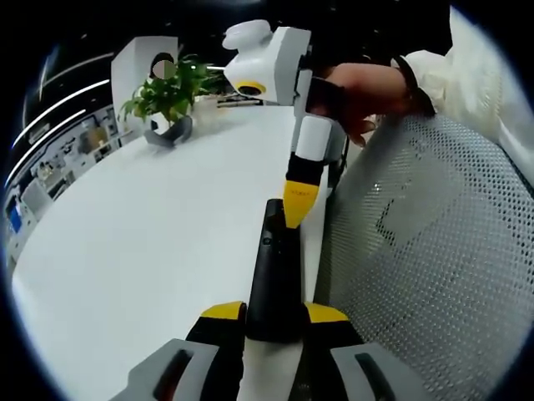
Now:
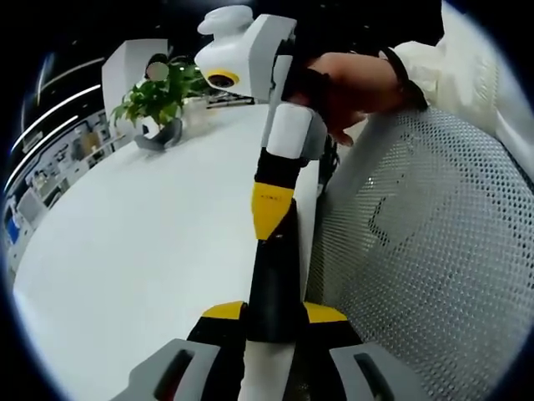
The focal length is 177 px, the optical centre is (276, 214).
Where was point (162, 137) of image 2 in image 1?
[171, 133]
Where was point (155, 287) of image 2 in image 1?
[163, 280]
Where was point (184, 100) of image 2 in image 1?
[195, 98]
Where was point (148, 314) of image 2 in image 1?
[154, 306]
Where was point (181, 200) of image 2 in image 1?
[191, 196]
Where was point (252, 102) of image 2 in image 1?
[260, 103]
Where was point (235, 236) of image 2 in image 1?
[246, 233]
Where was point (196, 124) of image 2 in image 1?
[206, 122]
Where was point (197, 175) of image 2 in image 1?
[207, 172]
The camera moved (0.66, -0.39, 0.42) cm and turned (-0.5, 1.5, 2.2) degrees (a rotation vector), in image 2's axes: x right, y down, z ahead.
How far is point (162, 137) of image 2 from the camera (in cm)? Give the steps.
In image 1: (171, 133)
Lens distortion: too large to triangulate
Depth by eye ≈ 46.1 cm
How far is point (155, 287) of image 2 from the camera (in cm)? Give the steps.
In image 1: (163, 280)
Lens distortion: too large to triangulate
Depth by eye ≈ 12.6 cm
